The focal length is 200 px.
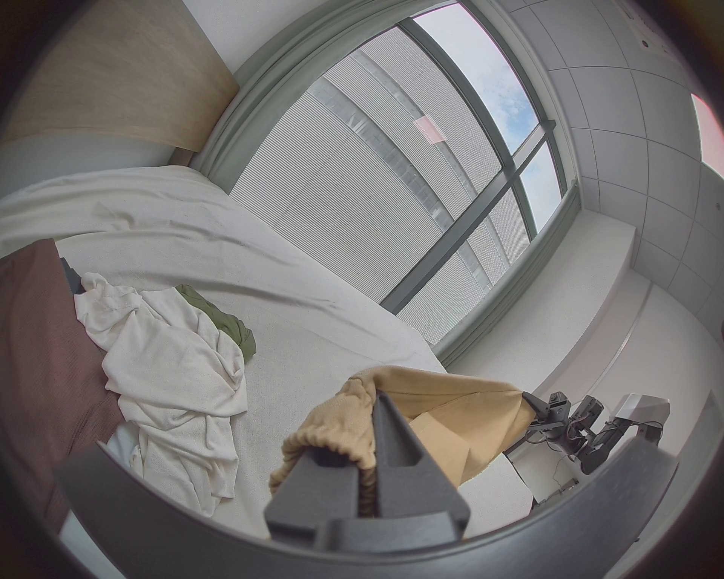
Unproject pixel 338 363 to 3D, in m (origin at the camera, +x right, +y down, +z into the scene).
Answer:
(-0.059, 0.189, 0.475)

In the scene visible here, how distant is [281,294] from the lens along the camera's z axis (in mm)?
526

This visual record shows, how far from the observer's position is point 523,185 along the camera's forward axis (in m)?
1.321

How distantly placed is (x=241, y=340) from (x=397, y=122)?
4.517 ft

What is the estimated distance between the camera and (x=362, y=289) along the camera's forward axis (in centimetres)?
144.0

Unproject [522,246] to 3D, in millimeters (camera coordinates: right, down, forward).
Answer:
(1658, -444, 1632)

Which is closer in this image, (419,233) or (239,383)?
(239,383)

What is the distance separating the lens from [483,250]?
4.879 ft

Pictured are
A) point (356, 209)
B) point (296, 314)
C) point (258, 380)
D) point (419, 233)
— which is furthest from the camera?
point (419, 233)

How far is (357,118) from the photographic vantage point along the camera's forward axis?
0.908m

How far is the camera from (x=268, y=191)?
95.6 cm

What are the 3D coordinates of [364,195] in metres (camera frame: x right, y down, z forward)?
(0.018, -0.583, 1.138)

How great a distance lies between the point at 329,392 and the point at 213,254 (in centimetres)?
43.4

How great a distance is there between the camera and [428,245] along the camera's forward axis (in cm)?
144.5

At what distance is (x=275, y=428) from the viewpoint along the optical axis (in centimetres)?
23.3

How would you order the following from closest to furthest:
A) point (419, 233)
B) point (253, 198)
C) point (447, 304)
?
point (253, 198) → point (419, 233) → point (447, 304)

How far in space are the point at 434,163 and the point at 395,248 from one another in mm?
671

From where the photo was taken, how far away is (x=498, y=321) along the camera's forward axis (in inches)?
68.99

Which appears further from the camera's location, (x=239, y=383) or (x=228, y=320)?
(x=228, y=320)

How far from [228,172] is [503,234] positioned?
209.7 centimetres

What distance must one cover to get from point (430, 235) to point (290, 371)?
4.508 ft

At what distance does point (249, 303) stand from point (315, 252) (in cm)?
83.9

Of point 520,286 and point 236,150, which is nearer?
point 236,150
